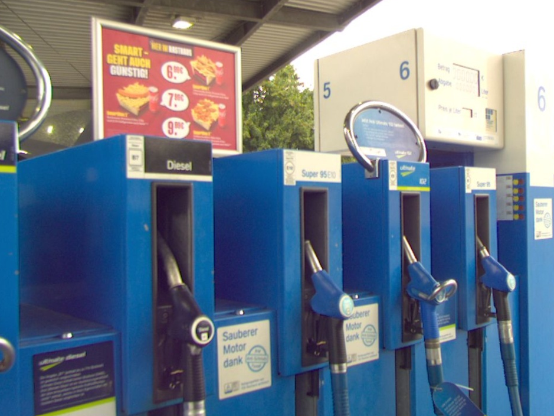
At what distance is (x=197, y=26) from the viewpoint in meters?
1.58

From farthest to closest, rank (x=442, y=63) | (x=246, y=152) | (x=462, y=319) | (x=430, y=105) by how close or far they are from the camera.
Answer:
(x=462, y=319)
(x=442, y=63)
(x=430, y=105)
(x=246, y=152)

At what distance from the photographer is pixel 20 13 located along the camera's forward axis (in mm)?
1046

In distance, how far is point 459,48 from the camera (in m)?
2.07

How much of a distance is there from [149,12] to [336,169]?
61cm

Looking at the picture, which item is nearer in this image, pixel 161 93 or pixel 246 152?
pixel 161 93

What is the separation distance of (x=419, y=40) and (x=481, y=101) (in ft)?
0.89

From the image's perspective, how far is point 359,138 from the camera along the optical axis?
174 centimetres

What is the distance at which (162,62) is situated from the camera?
1.43 m

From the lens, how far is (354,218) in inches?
67.8

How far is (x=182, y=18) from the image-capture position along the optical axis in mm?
1371

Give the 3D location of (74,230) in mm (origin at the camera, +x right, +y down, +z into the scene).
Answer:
(-714, 78, 2082)

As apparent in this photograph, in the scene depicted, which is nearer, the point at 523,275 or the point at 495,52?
the point at 495,52

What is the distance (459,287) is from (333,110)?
11472 millimetres

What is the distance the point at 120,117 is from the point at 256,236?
96cm

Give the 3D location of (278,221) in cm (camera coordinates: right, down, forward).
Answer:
(1, 5, 212)

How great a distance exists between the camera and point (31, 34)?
110 cm

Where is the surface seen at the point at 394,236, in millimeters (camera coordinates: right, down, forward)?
(435, 101, 2149)

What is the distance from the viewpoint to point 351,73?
2126 millimetres

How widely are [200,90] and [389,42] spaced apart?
745mm

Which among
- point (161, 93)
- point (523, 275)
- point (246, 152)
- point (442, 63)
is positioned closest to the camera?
point (161, 93)

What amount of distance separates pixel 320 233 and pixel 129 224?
2.08 feet
